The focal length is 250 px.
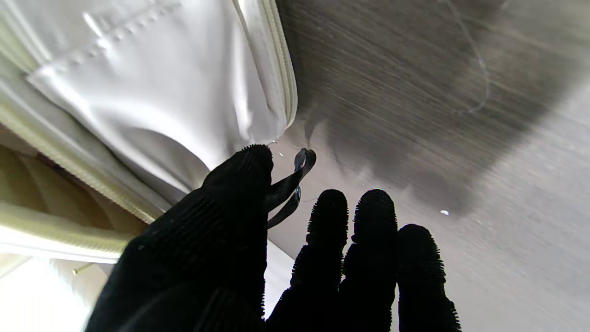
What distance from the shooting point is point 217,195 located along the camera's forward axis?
0.075 m

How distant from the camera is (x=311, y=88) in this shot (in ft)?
0.421

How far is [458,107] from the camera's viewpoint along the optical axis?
0.088 meters

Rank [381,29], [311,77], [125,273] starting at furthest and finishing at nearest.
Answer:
[311,77] > [381,29] > [125,273]

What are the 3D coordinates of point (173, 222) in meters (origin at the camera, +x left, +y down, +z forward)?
(0.030, 0.012, 0.066)

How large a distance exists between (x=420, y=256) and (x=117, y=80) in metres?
0.121

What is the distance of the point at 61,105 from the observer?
0.249 feet

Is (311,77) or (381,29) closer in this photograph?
(381,29)

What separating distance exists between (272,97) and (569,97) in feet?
0.320

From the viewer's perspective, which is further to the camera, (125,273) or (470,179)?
(470,179)

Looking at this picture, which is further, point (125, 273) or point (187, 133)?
point (187, 133)

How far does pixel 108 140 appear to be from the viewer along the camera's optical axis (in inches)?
3.47

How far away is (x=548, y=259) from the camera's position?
11.0cm

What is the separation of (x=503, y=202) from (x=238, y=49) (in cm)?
12.3

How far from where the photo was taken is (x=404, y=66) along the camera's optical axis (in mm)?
90

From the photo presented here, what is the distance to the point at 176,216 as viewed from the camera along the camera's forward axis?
0.222ft

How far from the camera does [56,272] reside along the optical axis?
1.462 ft

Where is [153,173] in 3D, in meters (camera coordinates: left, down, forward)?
(0.057, -0.001, 0.106)

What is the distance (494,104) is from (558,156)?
2.6 centimetres

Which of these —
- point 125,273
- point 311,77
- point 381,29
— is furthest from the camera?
point 311,77

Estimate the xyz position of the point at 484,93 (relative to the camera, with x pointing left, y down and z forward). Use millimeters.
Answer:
(-63, -26, 80)

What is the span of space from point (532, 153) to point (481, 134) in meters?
0.016

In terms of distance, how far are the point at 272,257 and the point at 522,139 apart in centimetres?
45.1
